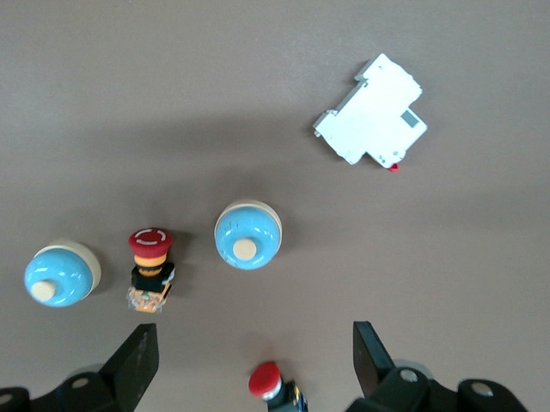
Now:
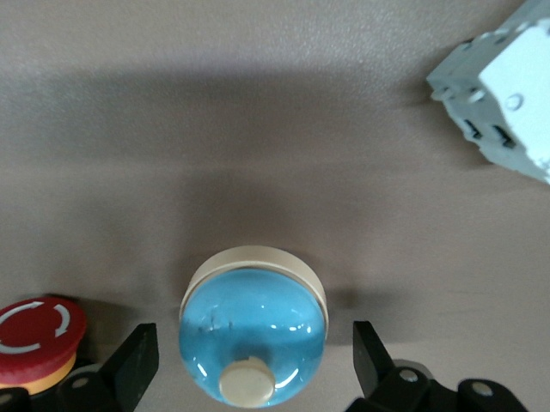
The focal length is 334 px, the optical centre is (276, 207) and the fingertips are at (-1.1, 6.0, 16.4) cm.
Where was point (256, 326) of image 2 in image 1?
[249, 227]
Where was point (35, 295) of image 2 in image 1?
[147, 227]
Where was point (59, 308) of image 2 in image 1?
[160, 232]
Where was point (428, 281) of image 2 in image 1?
[327, 213]
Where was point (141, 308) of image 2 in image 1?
[196, 233]
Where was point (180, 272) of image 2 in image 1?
[214, 213]
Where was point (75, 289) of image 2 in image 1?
[165, 225]
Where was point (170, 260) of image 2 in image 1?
[210, 208]
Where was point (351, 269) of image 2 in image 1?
[292, 209]
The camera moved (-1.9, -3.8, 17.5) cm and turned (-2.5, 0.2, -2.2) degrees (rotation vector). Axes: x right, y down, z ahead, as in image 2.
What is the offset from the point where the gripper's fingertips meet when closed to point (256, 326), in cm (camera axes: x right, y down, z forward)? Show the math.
In image 1: (249, 227)
Lens distortion: small
With the camera's turn undone = (249, 227) rotated by (2.5, -0.2, 2.2) degrees = (247, 211)
Disparity in y = 211 - 326 = -115 px
Pixels from centre = 211 - 207 = 4 px
Depth = (focal length * move down - pixels from centre * move ahead) / disparity = (334 * (-3.8) - 4 * 17.5) / (-115) = (-1269.2 - 70) / (-115) = -1339.2 / (-115) = 11.6 cm
Right of the camera = (x - centre x) * depth / focal length = (256 - 276) * 11.6 / 334 = -0.7 cm
Down from the camera = (y - centre y) * depth / focal length = (326 - 207) * 11.6 / 334 = 4.1 cm
From the fingertips = (right, down, depth) - fingertips = (-0.7, 4.1, 11.6) - (-1.1, 6.0, 16.4) = (0.4, -1.9, -4.8) cm
Would the fingertips close on that exact spot? no
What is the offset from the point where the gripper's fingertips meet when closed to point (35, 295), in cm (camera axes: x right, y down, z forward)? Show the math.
In image 1: (147, 227)
Lens distortion: small
With the camera's turn undone = (147, 227) rotated by (2.5, -0.2, 2.2) degrees = (145, 207)
Disparity in x = 145 - 35 = 110 px
Pixels from centre = 145 - 276 = -131 px
Depth = (focal length * move right - pixels from centre * move ahead) / disparity = (334 * (-1.9) - (-131) * 17.5) / 110 = (-634.6 - (-2292.5)) / 110 = 1657.9 / 110 = 15.1 cm
Right of the camera: about -11.1 cm
Down from the camera: about 4.1 cm
From the fingertips = (right, down, depth) - fingertips = (-11.1, 4.1, 15.1) - (-1.1, 6.0, 16.4) = (-10.0, -1.9, -1.3) cm
Would the fingertips close on that exact spot? no
